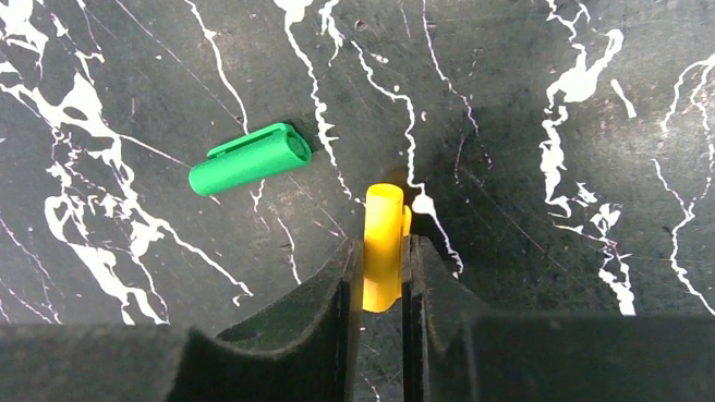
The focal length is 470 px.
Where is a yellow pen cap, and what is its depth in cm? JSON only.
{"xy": [384, 229], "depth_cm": 14.0}
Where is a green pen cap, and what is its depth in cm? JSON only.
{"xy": [250, 158], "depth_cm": 14.2}
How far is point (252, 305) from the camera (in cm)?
18.0
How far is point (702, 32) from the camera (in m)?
0.111
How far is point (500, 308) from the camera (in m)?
0.155
